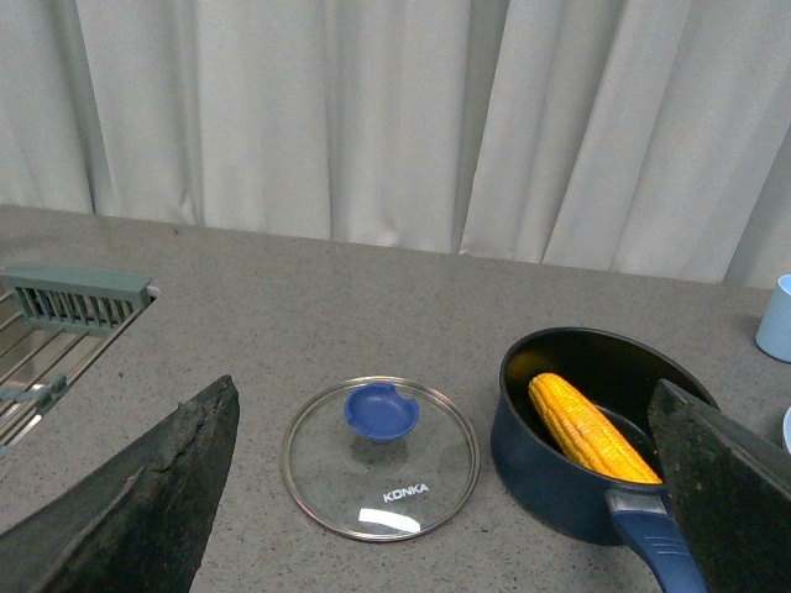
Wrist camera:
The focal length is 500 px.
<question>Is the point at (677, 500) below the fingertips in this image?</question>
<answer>Yes.</answer>
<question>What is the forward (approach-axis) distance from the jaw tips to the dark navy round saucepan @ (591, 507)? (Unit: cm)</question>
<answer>Moving straight along its axis, the tool tip reaches the level of the dark navy round saucepan @ (591, 507) after 14.5 cm.</answer>
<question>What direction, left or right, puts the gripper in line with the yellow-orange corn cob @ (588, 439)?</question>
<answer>The yellow-orange corn cob @ (588, 439) lies to the gripper's right.</answer>
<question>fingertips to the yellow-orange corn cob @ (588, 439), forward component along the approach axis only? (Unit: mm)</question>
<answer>Measured along the approach axis, the fingertips are short of the yellow-orange corn cob @ (588, 439) by 192 mm.</answer>
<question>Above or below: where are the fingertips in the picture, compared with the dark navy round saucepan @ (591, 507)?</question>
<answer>In the picture, the fingertips are above the dark navy round saucepan @ (591, 507).</answer>
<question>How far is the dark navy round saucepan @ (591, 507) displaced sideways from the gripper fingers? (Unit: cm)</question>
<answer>The side offset from the fingertips to the dark navy round saucepan @ (591, 507) works out to 12.7 cm right.</answer>
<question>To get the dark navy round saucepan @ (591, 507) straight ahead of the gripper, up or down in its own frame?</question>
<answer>To aim directly at the dark navy round saucepan @ (591, 507), the end effector must shift, in its own frame, down.</answer>
